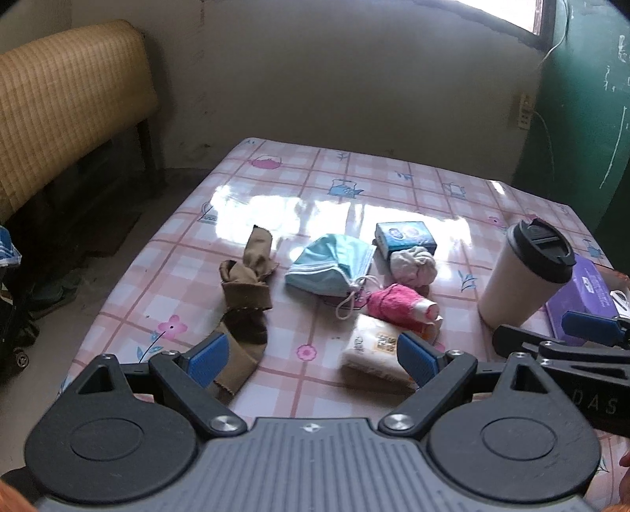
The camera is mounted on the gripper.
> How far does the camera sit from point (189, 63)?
approximately 878 mm
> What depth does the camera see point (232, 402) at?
approximately 219 mm
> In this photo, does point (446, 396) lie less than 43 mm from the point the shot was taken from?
no
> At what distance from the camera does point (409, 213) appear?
approximately 438 mm
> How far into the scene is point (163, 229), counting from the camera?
approximately 368 mm
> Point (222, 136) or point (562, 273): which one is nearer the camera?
point (562, 273)
